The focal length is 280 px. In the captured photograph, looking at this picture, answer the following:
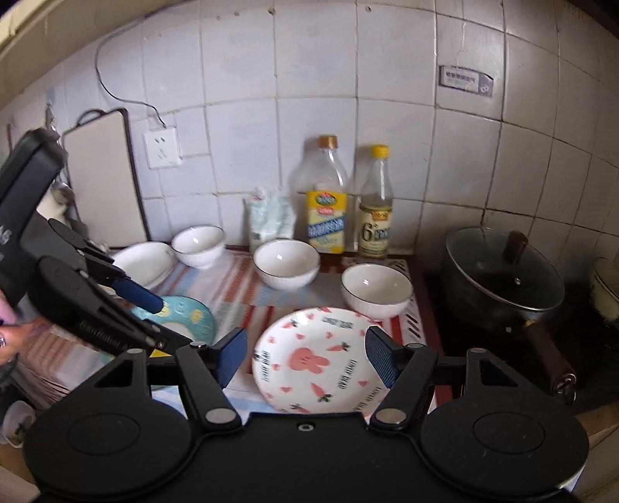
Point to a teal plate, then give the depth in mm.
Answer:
(185, 317), 455 mm

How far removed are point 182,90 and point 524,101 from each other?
700 mm

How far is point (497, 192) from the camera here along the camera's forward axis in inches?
19.76

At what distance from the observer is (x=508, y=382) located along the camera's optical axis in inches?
2.55

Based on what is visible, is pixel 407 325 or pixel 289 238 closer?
pixel 407 325

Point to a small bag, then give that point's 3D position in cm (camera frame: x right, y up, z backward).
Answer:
(268, 218), at (-7.2, 10.4, -58.6)

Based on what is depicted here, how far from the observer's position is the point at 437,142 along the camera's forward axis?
473mm

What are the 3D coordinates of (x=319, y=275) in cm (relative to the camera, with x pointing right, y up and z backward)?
(3.1, -1.4, -56.1)

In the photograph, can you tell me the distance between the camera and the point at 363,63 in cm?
41.1

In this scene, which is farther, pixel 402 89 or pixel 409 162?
pixel 409 162

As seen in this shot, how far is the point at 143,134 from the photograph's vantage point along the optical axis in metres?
0.52

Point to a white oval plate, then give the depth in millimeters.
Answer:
(141, 263), 602 millimeters

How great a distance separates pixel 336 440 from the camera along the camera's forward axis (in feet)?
0.17

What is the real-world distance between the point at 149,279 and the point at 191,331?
210 mm

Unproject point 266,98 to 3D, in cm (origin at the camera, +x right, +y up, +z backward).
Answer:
(-6.9, 32.0, -47.0)

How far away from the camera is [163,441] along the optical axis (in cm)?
4.5

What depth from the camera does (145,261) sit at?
23.90 inches

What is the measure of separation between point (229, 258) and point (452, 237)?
458mm

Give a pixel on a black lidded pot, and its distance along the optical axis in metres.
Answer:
(503,274), 0.375 metres

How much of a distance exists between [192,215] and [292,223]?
0.822ft

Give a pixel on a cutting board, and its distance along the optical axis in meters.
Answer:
[104,178], 0.568 meters

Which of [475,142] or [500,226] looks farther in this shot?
[500,226]

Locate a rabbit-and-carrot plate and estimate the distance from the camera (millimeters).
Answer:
(320, 360), 391 millimeters
